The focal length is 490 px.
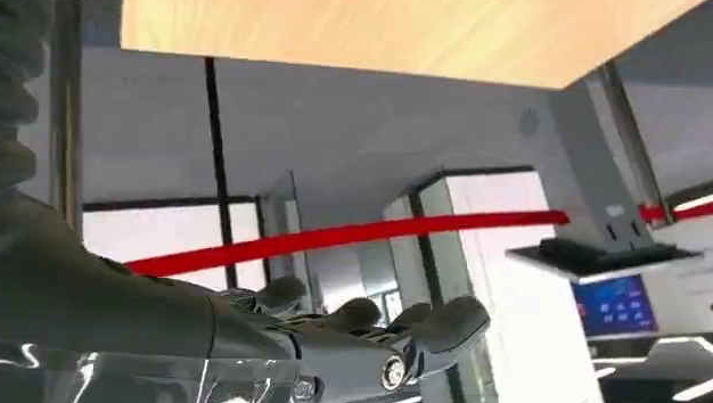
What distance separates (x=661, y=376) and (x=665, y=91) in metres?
4.377

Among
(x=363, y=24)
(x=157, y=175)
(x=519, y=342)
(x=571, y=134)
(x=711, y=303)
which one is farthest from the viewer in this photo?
(x=711, y=303)

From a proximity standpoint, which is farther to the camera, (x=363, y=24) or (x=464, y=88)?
(x=464, y=88)

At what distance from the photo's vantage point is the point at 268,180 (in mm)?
3029

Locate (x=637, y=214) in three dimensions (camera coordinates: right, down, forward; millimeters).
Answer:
(847, 39, 1460)

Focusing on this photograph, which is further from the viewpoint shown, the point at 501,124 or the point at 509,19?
the point at 501,124

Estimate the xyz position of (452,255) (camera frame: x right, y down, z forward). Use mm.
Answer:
(702, 392, 3585)

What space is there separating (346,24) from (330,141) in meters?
2.172

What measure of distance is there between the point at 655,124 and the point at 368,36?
11.788 feet

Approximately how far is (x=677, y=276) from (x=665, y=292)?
27.0 centimetres

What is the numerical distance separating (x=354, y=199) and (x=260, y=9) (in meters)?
3.394

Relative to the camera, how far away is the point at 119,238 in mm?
2654

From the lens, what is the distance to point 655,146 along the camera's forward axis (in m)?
3.970

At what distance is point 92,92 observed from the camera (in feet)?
5.765

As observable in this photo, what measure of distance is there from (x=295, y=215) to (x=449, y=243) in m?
1.139

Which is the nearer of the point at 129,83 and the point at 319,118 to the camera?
the point at 129,83

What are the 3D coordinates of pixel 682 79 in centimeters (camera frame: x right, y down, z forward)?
(184.6, -69.3, 270.7)

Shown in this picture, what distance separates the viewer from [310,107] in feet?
7.291

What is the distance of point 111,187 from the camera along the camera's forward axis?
2581 mm

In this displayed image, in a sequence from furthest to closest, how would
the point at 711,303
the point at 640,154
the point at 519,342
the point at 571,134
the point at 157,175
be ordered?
the point at 711,303 > the point at 519,342 > the point at 157,175 > the point at 640,154 > the point at 571,134

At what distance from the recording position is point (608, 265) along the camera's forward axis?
1.356 metres

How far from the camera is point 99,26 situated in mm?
1456

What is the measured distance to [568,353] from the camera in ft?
11.446
